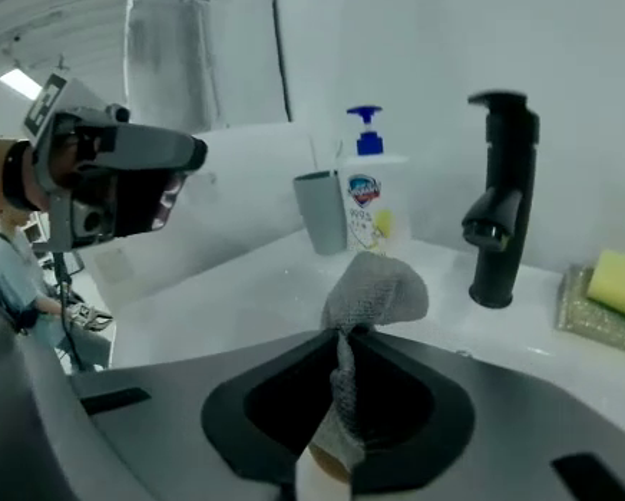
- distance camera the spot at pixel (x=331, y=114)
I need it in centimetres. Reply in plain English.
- The depth of the spot at pixel (x=331, y=114) is 38.2 centimetres.
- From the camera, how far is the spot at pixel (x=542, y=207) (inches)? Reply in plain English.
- The estimated depth of the spot at pixel (x=542, y=207) from the camera is 6.4 inches.
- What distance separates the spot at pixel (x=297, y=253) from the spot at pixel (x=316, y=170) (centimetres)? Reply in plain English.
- Between the spot at pixel (x=297, y=253) and the spot at pixel (x=316, y=170), the distance is 23.4 centimetres.
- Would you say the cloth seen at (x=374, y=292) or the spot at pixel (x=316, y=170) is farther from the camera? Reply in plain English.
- Between the cloth seen at (x=374, y=292) and the spot at pixel (x=316, y=170), the more distant from the lens is the spot at pixel (x=316, y=170).
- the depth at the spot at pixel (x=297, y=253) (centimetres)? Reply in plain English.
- From the viewpoint of this photo, the spot at pixel (x=297, y=253) is 36.7 centimetres away.
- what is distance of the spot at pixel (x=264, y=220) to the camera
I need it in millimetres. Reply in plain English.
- The spot at pixel (x=264, y=220) sits 460 millimetres from the camera.
